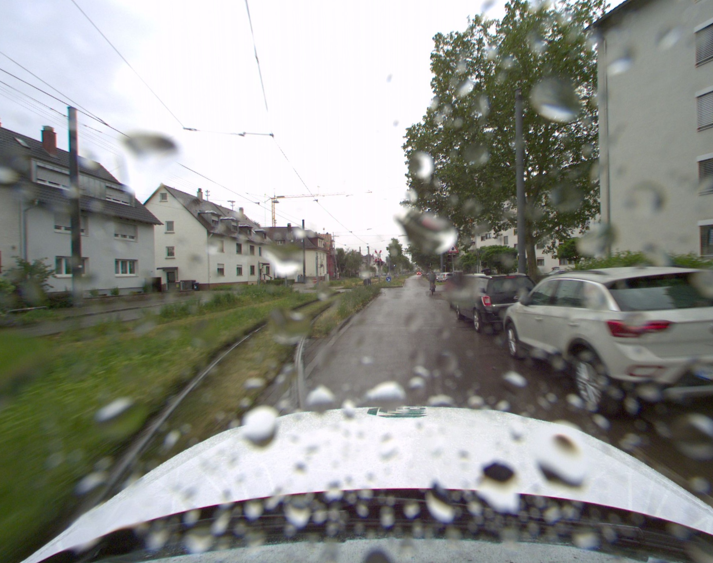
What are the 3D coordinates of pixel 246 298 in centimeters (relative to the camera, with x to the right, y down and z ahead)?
(-614, 96, 2116)

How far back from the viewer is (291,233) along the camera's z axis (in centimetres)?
7677

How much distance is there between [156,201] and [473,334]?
1640 inches

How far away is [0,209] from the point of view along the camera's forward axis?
20797 mm

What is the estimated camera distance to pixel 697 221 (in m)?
13.5

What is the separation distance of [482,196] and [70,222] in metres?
26.6

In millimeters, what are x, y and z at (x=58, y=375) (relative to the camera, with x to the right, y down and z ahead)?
(-3874, 1206, 5158)

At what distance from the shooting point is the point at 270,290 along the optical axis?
2496 cm

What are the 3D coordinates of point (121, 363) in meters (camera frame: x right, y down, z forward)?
(-3.53, 1.22, 5.87)

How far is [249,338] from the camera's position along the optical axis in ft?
28.5

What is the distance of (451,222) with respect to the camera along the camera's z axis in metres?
25.6

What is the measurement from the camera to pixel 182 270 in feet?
134

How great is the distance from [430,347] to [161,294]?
2674cm

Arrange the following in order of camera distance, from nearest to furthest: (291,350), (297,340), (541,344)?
(541,344) < (291,350) < (297,340)

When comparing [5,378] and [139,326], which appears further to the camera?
[139,326]

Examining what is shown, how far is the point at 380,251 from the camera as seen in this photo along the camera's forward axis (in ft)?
130

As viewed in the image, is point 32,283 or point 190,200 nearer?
point 32,283

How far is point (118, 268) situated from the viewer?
28.8 metres

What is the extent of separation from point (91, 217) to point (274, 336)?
960 inches

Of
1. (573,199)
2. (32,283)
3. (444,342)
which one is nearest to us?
(444,342)

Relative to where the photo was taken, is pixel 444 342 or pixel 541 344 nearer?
pixel 541 344

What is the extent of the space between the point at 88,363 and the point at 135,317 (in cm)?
849

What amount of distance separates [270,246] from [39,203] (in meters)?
36.4
